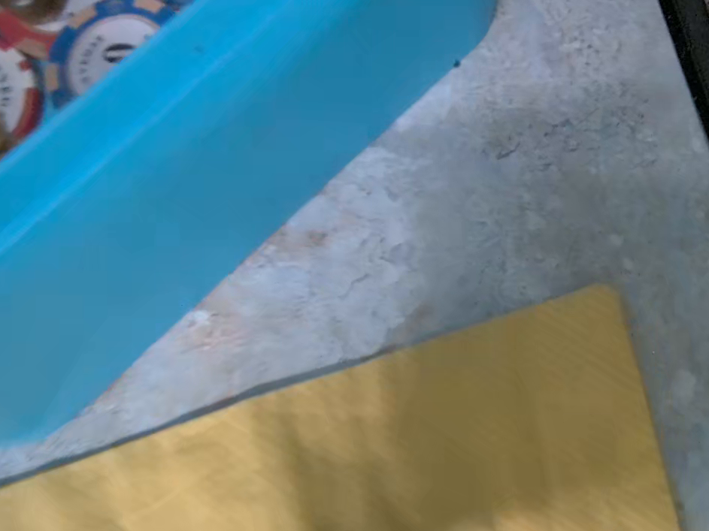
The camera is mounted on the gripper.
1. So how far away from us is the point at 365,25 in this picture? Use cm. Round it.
Around 11 centimeters.
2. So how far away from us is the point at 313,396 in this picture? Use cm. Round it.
Around 14 centimeters.
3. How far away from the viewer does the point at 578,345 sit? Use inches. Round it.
Around 5 inches.
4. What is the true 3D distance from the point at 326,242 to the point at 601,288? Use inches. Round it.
Around 3 inches.
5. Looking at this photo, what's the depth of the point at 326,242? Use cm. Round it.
Around 15 centimeters.
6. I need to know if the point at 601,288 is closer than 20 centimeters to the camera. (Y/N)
Y.
